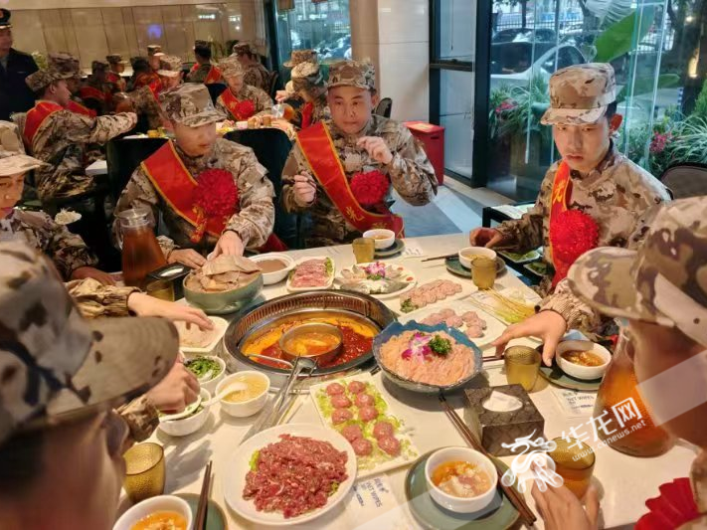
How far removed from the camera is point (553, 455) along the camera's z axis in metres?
1.14

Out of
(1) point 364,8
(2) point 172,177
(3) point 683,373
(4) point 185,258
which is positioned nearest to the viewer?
(3) point 683,373

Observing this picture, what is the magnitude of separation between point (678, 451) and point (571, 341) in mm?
426

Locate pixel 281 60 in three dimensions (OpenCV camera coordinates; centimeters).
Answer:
(-162, -462, 1185)

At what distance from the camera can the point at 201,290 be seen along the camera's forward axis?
1.97 metres

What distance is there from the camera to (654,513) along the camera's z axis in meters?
0.96

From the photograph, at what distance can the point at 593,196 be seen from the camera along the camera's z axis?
7.02ft

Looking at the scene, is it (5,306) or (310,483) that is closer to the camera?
(5,306)

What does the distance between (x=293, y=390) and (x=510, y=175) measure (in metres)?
5.40

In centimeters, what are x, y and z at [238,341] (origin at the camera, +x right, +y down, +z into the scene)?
(-40, 26, 180)

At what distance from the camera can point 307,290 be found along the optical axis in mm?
2087

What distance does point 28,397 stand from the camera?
0.51 m

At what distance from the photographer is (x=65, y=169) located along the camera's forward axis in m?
4.26

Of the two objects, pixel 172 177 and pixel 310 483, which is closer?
pixel 310 483

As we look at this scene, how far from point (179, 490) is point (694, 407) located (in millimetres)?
1041

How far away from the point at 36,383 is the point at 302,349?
1.30 metres

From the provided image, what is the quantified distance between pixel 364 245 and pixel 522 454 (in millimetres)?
1272

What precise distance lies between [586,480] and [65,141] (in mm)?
4579

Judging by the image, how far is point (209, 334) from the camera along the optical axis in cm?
181

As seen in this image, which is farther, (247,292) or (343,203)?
(343,203)

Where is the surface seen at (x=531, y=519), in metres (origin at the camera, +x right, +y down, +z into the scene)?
(0.35, 0.51, 1.06)

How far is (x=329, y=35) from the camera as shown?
9103 mm

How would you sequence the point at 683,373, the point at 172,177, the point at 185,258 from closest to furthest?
the point at 683,373 → the point at 185,258 → the point at 172,177
